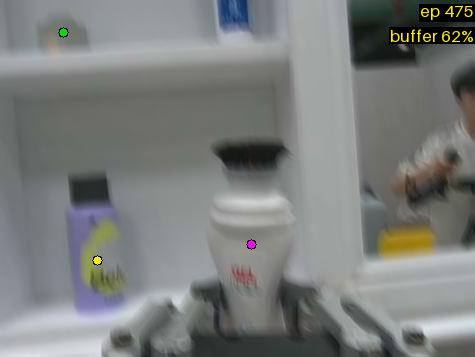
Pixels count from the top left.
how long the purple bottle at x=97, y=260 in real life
From one end to the other, the purple bottle at x=97, y=260 is roughly 0.117 m.
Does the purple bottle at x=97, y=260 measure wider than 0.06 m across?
No
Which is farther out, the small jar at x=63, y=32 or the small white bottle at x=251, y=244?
Between the small jar at x=63, y=32 and the small white bottle at x=251, y=244, the more distant from the lens is the small jar.
